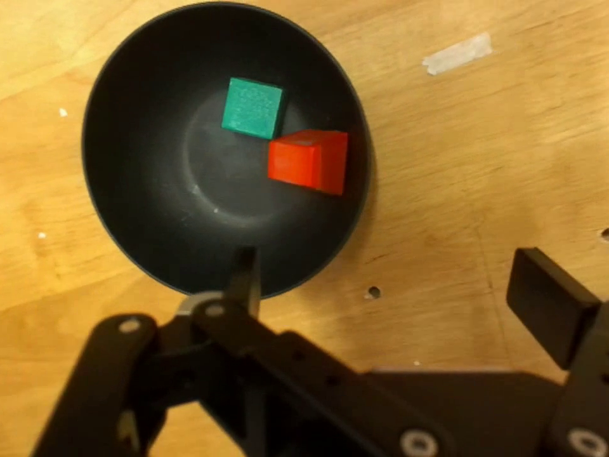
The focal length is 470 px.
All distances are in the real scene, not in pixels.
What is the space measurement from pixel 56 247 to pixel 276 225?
0.625 feet

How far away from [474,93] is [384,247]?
11.6 centimetres

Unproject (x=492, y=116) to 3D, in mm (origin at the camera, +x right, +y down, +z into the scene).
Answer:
(120, -72, 299)

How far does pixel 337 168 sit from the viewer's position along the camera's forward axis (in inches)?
11.01

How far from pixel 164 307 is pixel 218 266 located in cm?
9.5

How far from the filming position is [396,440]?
68mm

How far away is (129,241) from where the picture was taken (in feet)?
0.947

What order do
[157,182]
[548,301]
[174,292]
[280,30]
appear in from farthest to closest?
1. [174,292]
2. [157,182]
3. [280,30]
4. [548,301]

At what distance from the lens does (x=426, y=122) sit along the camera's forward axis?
30.8 centimetres

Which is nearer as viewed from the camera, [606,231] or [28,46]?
[606,231]

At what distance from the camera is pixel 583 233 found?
0.305 metres

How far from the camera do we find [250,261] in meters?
0.144

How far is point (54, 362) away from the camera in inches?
15.93

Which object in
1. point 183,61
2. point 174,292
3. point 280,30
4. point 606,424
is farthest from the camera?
point 174,292

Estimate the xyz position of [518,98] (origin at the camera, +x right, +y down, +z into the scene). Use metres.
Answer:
(0.135, -0.082, 0.295)

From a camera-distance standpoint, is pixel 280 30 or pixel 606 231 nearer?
pixel 280 30

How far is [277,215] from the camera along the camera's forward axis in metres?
0.328

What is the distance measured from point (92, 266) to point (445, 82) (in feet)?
0.987

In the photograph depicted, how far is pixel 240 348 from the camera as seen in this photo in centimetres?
9.5

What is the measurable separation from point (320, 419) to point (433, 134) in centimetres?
26.4

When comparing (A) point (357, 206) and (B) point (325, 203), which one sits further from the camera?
(B) point (325, 203)

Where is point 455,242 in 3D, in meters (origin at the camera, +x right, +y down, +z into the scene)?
(0.104, 0.010, 0.319)

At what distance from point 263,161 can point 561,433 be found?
0.906 feet
